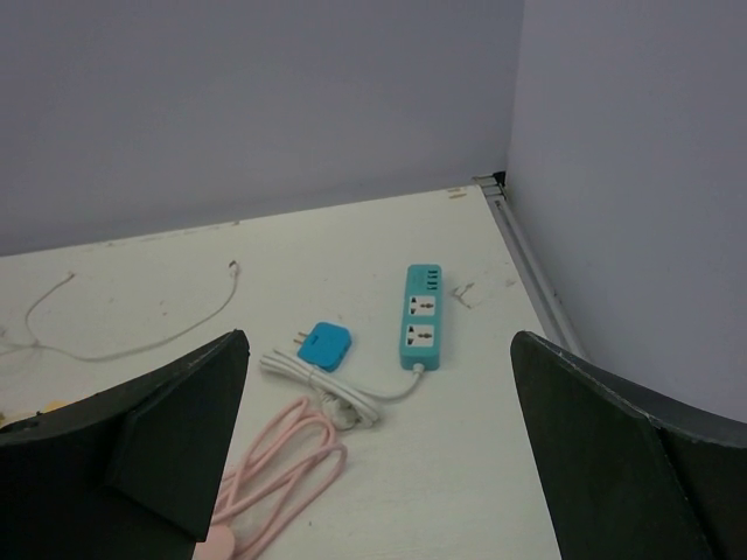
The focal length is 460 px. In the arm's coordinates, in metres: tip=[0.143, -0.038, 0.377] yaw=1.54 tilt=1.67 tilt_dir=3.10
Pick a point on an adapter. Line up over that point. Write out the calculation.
Adapter: pixel (418, 337)
Where the gripper would land: below the image
Gap right in the image ≈ 0.006 m
Gap up in the image ≈ 0.268 m
Image right, in the arm's axes = (cos(yaw), sin(yaw)) = (cos(1.54), sin(1.54)) = (0.031, 1.000)
Image up, in the arm's axes = (-sin(yaw), cos(yaw)) = (-1.000, 0.031)
Move = gap right × image right + gap up × image up = 0.006 × (0.031, 1.000) + 0.268 × (-1.000, 0.031) = (-0.268, 0.014) m
Goal = tip + move = (0.143, -0.038) + (-0.268, 0.014) = (-0.125, -0.024) m
Distance to move = √((-0.268)² + 0.014²) = 0.268 m
Lined up already (within 0.02 m)? 0.268 ≥ 0.02, so no
